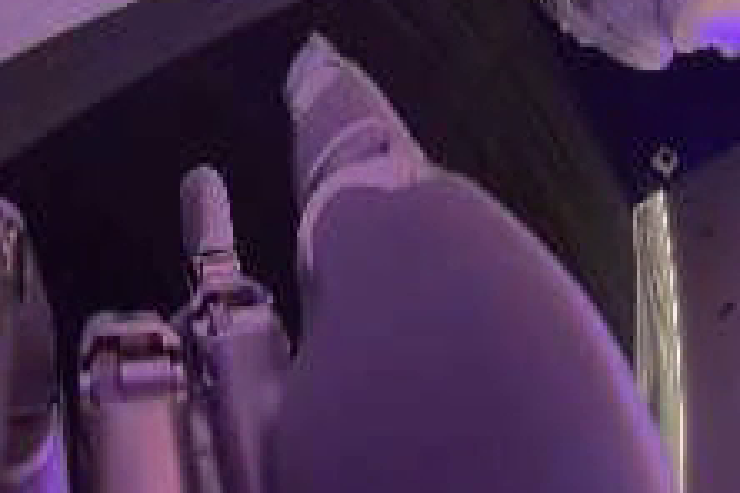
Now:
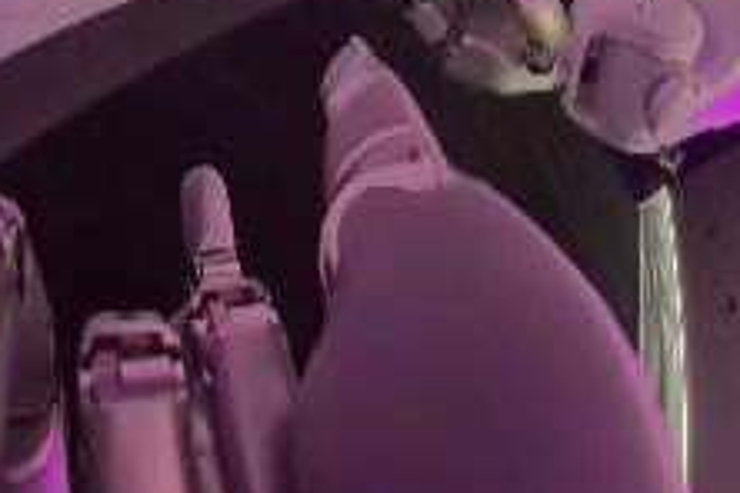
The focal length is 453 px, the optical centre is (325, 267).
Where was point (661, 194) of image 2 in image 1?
[657, 197]
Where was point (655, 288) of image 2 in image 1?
[650, 290]
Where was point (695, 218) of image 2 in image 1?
[691, 219]
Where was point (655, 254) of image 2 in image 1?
[650, 256]
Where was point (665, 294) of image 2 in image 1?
[660, 297]
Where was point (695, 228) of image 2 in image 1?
[691, 229]
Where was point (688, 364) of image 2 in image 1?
[684, 368]
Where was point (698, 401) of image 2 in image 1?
[695, 403]
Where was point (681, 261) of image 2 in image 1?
[678, 263]
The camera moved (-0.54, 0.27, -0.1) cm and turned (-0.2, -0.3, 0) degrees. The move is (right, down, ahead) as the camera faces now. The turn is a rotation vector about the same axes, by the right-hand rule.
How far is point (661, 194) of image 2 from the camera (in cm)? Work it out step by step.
Same point in image 1: (657, 197)
Lens distortion: too large to triangulate
Depth ≈ 240.9 cm
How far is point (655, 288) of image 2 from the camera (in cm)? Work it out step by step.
Same point in image 1: (650, 290)
Lens distortion: too large to triangulate
Depth ≈ 207.3 cm
